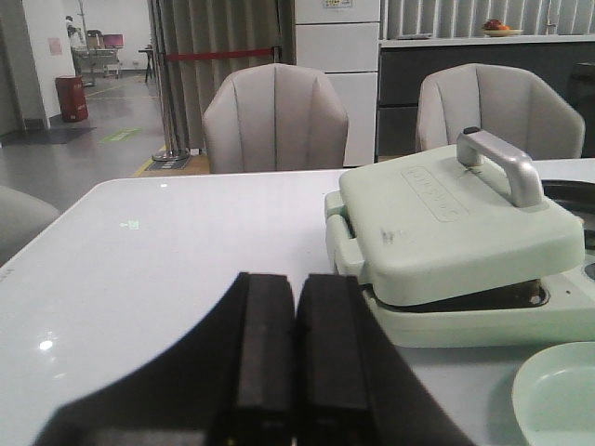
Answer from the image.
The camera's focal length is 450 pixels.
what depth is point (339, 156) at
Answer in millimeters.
about 1524 millimetres
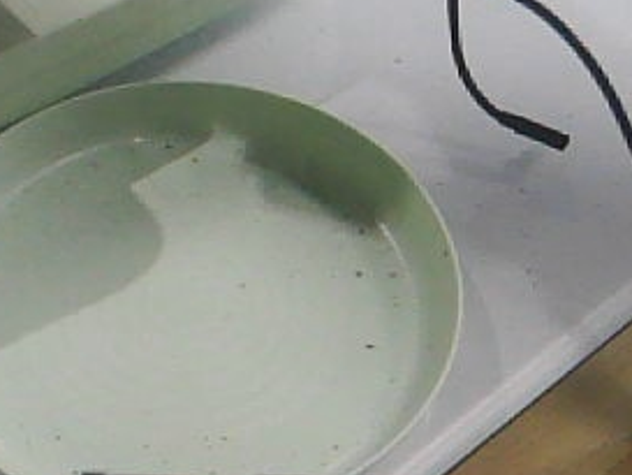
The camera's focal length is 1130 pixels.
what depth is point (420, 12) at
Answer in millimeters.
about 506 millimetres
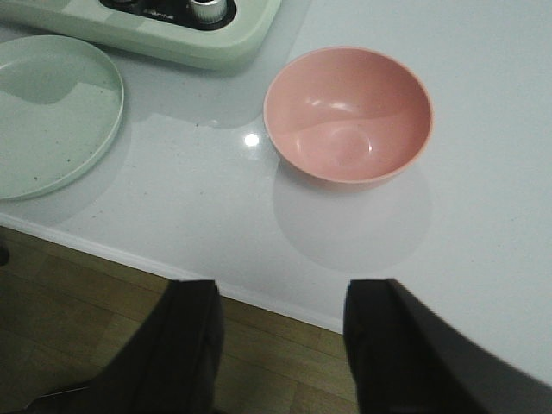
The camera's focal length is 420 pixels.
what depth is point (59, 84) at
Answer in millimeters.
about 422 millimetres
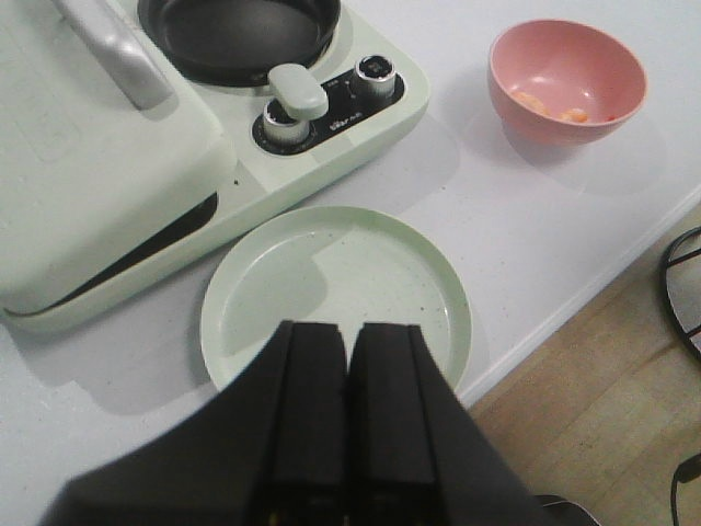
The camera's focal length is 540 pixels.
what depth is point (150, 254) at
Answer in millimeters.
about 340 millimetres
